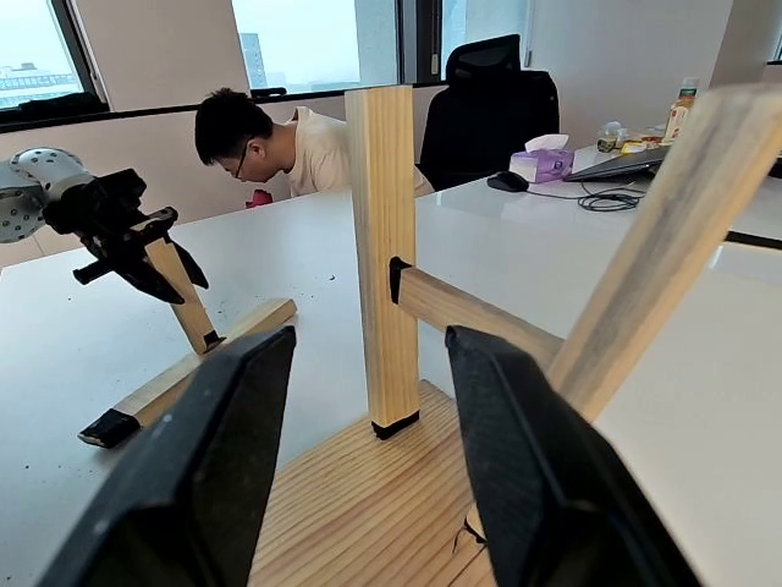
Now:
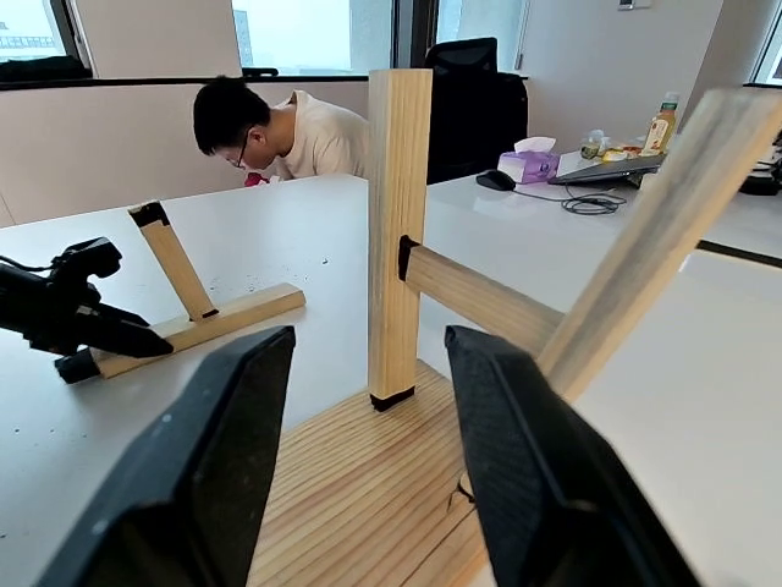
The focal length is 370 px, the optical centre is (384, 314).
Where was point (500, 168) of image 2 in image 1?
[511, 168]
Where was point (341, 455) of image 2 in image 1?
[340, 490]
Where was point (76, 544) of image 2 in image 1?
on the gripper
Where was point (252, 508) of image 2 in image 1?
on the gripper
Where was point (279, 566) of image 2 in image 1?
out of view
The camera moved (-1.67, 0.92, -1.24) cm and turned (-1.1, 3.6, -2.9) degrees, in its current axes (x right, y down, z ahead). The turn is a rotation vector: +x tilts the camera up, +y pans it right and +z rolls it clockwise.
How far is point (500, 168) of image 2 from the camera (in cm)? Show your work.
In image 1: (511, 168)
Lens distortion: small
Corrected for the turn = (511, 168) rotated by (1.1, -3.6, 2.9) degrees = (494, 169)
Parallax in x = 494 - 500 = -6 px, too small to triangulate
Depth by eye ~ 82.6 cm
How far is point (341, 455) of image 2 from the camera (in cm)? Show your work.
In image 1: (340, 490)
Lens distortion: small
Corrected for the turn = (340, 490) rotated by (1.1, -3.6, 2.9) degrees = (308, 480)
Parallax in x = 308 - 341 = -33 px
Pixels from centre = 308 - 384 = -76 px
Depth = (focal length * move right - pixels from centre * move ahead) / parallax = (370 * (-1.67) - (-76) * (-1.24)) / (-33) = (-617.9 - 94.24) / (-33) = -712.14 / (-33) = 21.6 cm
